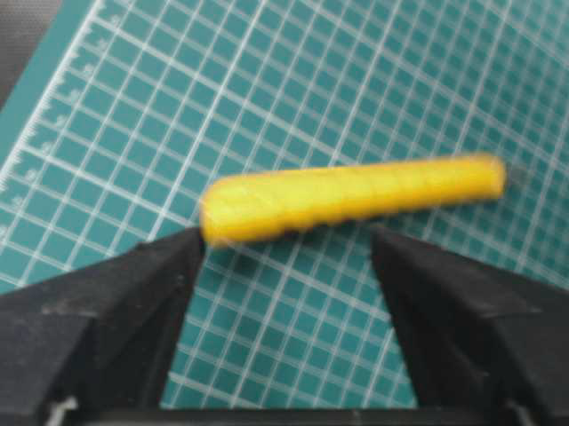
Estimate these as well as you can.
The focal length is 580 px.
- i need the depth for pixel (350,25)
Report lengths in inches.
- Maybe 9 in.
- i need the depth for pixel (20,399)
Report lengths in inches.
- Maybe 3 in.
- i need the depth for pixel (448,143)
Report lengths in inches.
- Maybe 9 in.
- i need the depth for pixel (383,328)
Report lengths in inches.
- Maybe 9 in.
